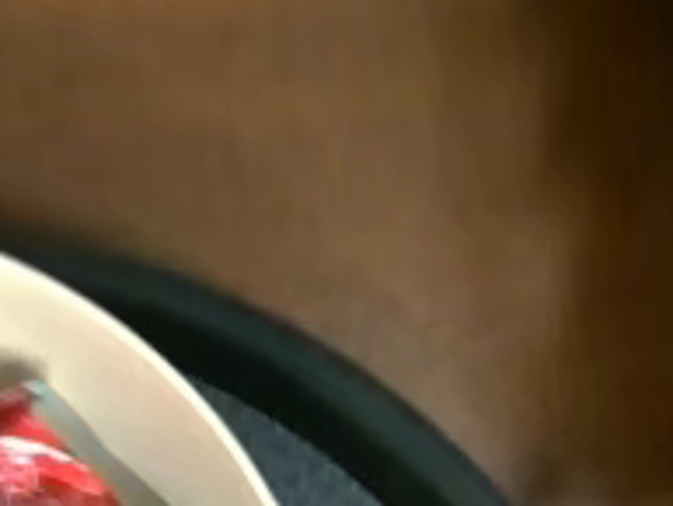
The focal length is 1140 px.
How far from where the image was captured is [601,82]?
1.062ft

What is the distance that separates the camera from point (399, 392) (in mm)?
283

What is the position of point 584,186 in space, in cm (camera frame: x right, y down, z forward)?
(6.2, -1.6, 31.7)

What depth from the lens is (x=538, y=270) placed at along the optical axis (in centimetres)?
30.7

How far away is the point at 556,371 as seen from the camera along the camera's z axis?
1.001 feet

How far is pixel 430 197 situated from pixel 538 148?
3.5 cm

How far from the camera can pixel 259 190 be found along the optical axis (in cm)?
27.4

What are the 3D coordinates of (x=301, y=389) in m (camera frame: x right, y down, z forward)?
(-0.008, 0.030, 0.254)

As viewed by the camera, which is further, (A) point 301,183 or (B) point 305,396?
(A) point 301,183

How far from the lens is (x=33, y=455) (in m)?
0.207

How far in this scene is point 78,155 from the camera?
0.834 ft

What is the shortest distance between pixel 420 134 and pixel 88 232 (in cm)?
9.0

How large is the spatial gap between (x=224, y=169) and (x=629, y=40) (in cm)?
12.3

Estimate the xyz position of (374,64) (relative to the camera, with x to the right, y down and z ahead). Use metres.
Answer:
(0.008, -0.045, 0.293)

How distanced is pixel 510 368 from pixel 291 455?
6.8cm

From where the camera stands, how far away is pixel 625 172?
1.061ft

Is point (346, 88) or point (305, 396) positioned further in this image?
point (346, 88)

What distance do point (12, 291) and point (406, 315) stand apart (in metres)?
0.122

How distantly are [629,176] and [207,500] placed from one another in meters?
0.164

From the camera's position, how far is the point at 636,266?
0.321 meters
